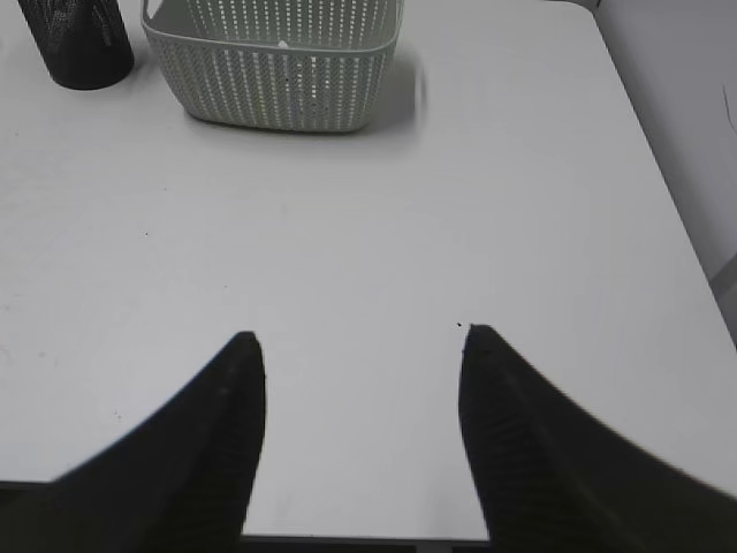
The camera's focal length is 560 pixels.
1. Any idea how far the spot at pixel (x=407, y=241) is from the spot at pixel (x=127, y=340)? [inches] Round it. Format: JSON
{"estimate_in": 8}
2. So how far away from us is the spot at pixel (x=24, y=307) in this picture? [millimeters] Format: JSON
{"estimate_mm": 371}
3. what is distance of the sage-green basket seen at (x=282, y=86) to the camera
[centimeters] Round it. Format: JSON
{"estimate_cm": 44}
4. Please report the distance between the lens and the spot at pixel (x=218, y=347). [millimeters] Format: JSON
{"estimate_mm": 357}
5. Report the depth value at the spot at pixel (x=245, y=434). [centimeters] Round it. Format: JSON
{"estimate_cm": 10}
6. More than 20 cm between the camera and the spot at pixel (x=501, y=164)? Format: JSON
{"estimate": true}
